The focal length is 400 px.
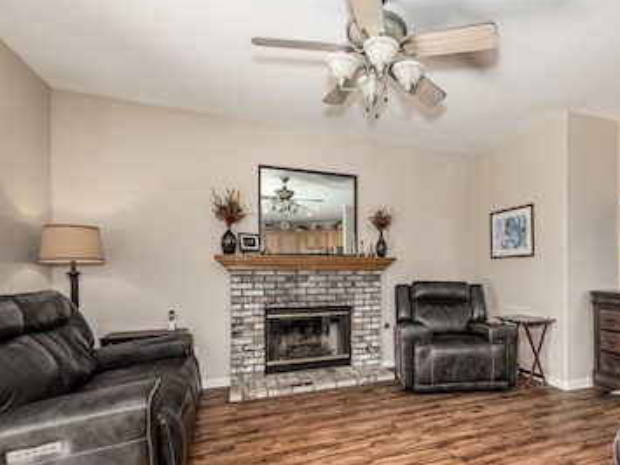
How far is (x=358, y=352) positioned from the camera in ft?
14.1

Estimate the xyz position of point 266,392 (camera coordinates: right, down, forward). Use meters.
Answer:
(-0.34, 1.43, 3.54)

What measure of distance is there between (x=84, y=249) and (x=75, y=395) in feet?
5.70

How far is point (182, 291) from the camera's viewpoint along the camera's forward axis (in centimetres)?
402

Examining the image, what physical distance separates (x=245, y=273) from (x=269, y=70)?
1.92 meters

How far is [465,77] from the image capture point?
2.96 m

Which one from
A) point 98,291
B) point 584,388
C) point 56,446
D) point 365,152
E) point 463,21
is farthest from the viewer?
point 365,152

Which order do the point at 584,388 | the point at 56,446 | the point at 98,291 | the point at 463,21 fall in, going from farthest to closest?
the point at 98,291
the point at 584,388
the point at 463,21
the point at 56,446

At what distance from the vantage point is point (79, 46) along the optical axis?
318 cm

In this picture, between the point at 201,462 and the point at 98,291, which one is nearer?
the point at 201,462

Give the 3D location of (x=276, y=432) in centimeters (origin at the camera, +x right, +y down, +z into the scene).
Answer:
(-20, 139, 271)

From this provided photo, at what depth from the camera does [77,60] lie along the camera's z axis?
3.38 meters

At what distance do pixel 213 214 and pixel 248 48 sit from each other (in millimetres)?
1699

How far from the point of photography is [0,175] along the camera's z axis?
311 centimetres

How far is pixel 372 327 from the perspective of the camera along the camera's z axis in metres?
4.38

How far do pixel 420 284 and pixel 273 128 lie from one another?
2226 mm

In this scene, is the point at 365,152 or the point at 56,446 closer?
the point at 56,446

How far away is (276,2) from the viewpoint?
94.7 inches

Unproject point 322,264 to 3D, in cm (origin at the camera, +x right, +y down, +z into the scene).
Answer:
(18, 36, 420)

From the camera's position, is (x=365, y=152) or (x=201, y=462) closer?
(x=201, y=462)

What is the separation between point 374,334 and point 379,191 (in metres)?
1.65

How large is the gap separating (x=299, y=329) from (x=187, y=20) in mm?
2909

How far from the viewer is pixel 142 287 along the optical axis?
12.9ft
